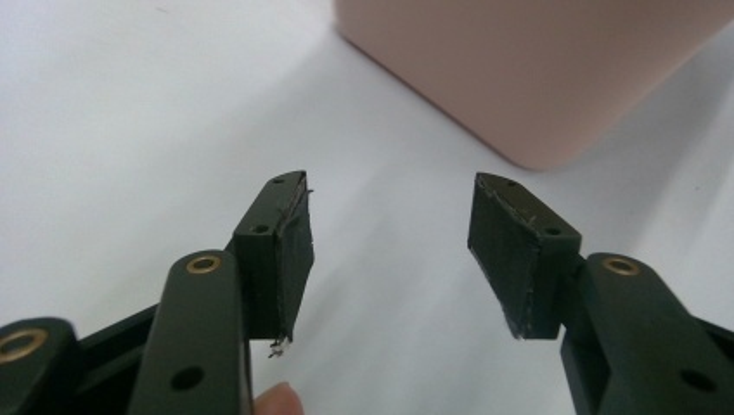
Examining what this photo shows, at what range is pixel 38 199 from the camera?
0.505 ft

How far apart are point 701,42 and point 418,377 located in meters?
0.140

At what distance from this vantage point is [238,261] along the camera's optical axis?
78mm

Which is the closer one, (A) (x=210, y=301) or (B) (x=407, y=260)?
(A) (x=210, y=301)

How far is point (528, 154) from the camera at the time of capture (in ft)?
0.558

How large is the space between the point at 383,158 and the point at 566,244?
0.113 metres

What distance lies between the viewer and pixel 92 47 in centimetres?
19.1

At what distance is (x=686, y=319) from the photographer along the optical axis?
5.9cm

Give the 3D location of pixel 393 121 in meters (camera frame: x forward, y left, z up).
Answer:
(0.188, -0.013, 0.043)

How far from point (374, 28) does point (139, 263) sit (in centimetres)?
14.9

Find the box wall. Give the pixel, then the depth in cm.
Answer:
(527, 71), 14.1 cm

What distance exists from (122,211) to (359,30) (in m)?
0.140

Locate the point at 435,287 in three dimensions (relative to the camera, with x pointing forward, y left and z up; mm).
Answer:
(153, -28, -33)

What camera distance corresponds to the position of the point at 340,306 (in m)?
0.146

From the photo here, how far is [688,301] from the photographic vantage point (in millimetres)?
161

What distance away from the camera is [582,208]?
17.6cm
